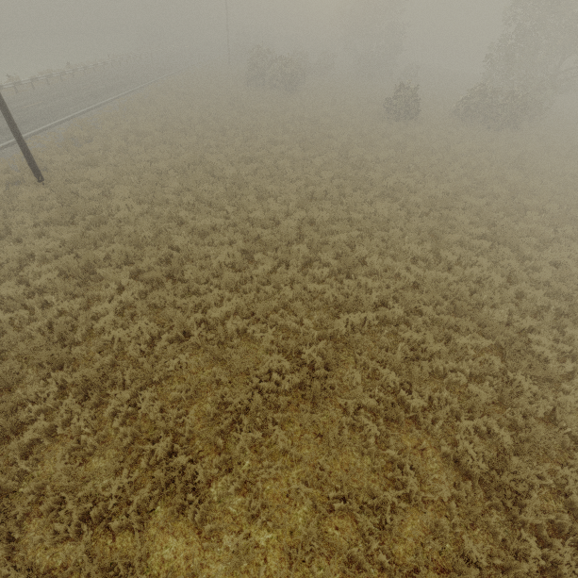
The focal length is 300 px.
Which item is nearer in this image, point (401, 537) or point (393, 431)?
point (401, 537)

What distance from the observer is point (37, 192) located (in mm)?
12409

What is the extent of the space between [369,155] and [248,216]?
9.63 m

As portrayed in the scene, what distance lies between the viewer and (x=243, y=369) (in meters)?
7.32

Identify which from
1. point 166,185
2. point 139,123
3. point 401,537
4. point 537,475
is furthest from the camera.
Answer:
point 139,123

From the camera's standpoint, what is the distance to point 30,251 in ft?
33.0

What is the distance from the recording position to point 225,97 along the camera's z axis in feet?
88.3

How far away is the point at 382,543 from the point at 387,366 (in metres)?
3.28

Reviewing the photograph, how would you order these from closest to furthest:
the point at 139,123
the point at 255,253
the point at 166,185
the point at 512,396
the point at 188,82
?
the point at 512,396
the point at 255,253
the point at 166,185
the point at 139,123
the point at 188,82

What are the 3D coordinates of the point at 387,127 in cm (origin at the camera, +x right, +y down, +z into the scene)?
(777, -1272, 2386)

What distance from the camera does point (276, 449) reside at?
6058mm

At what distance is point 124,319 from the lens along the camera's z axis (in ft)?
26.4

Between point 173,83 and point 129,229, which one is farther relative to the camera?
point 173,83

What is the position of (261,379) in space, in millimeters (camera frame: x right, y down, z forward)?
(-632, 2114, 7015)

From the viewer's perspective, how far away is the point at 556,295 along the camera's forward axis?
9564mm

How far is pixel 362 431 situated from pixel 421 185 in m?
13.4

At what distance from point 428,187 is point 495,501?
13.7m

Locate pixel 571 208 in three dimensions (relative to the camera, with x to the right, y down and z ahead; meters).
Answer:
(12.72, -3.59, 13.38)

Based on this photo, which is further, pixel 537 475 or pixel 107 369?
pixel 107 369
